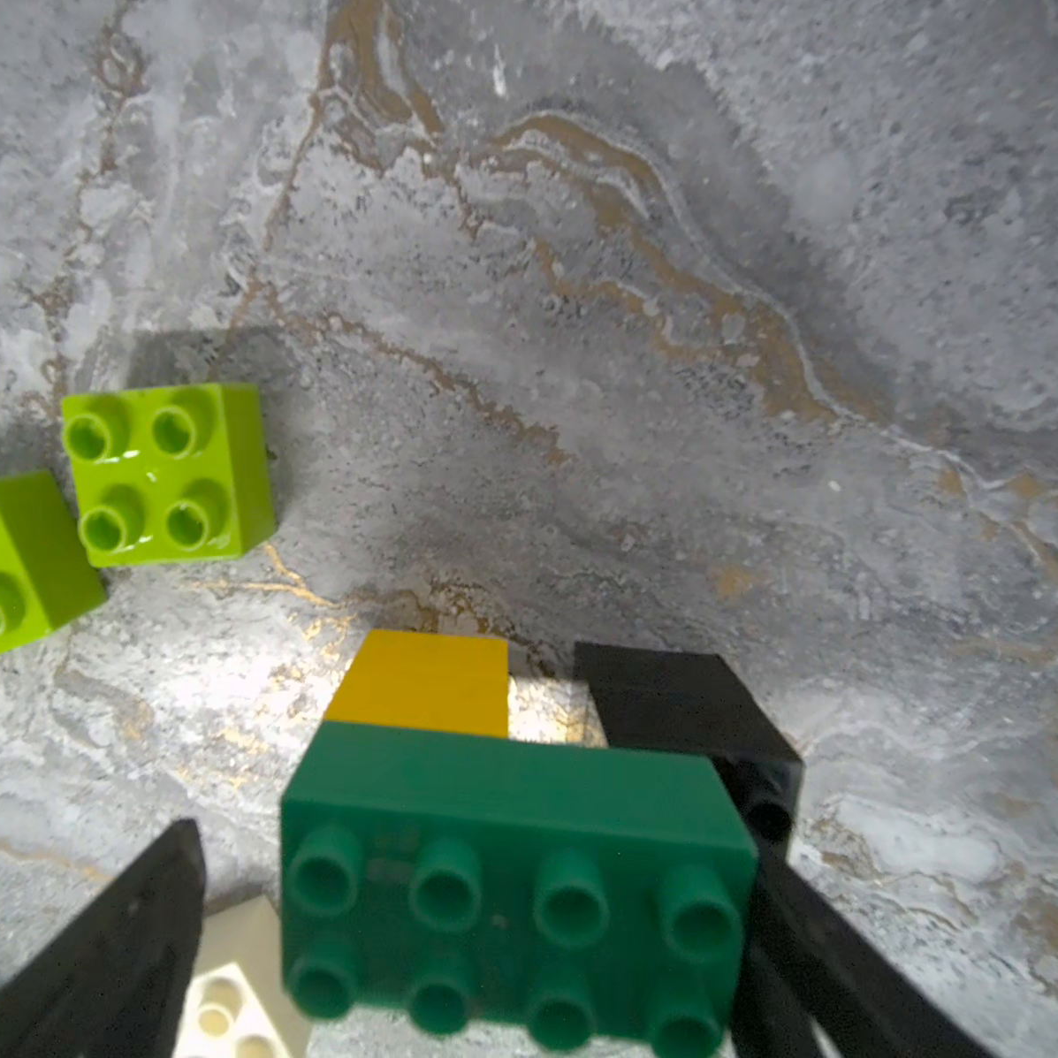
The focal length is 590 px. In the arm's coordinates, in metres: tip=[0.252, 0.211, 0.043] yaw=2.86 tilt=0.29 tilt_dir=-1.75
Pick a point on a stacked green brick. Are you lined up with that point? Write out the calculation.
Stacked green brick: pixel (510, 925)
Where the gripper would land: (463, 854)
Gap right in the image ≈ 0.006 m
Gap up in the image ≈ 0.008 m (measured in the arm's xy plane; from this camera angle, the point appears below the landing spot)
Image right, in the arm's axes = (cos(yaw), sin(yaw)) = (cos(2.86), sin(2.86)) = (-0.961, 0.278)
Image up, in the arm's axes = (-sin(yaw), cos(yaw)) = (-0.278, -0.961)
Move = gap right · image right + gap up · image up = 0.006 · (-0.961, 0.278) + 0.008 · (-0.278, -0.961) = (-0.008, -0.006) m
New position = tip + move = (0.252, 0.211) + (-0.008, -0.006) = (0.244, 0.205) m
Length of the move = √((-0.008)² + (-0.006)²) = 0.010 m
Lined up (within 0.02 m)? 0.010 < 0.02, so yes
